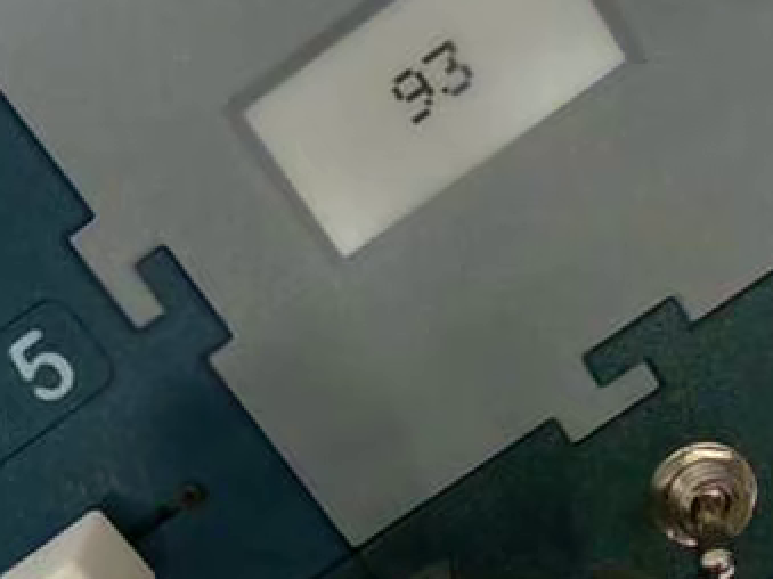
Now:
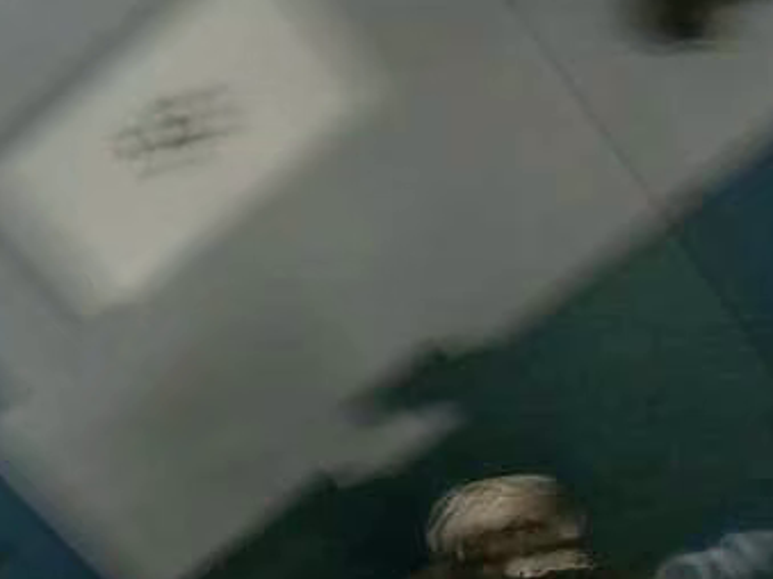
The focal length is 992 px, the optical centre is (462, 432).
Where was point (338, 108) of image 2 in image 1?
[614, 67]
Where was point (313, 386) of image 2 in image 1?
[555, 337]
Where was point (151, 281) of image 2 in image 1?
[413, 222]
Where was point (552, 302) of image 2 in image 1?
out of view
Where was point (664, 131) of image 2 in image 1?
out of view
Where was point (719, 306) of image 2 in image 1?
out of view
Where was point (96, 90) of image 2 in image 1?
[385, 31]
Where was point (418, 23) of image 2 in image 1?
out of view
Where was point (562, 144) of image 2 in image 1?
out of view
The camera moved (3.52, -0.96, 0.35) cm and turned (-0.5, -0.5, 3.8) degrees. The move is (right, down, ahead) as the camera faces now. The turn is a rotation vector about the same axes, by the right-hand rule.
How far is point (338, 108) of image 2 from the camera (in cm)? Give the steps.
Match in image 1: (614, 67)
Lens distortion: small
Without the rotation = (614, 67) rotated by (0.5, 0.5, -3.8) degrees = (598, 47)
Disparity in x = 598 - 338 = 260 px
Pixels from centre = 598 - 462 = 136 px
Depth = (focal length · move right - pixels from centre · move ahead) / disparity = (992 · 3.52 - 136 · 0.35) / 260 = (3491.84 - 47.6) / 260 = 3444.24 / 260 = 13.2 cm
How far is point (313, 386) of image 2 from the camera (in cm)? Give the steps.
Match in image 1: (555, 337)
Lens distortion: small
Without the rotation = (555, 337) rotated by (0.5, 0.5, -3.8) degrees = (557, 322)
Disparity in x = 557 - 313 = 244 px
Pixels from centre = 557 - 462 = 95 px
Depth = (focal length · move right - pixels from centre · move ahead) / disparity = (992 · 3.52 - 95 · 0.35) / 244 = (3491.84 - 33.25) / 244 = 3458.59 / 244 = 14.2 cm
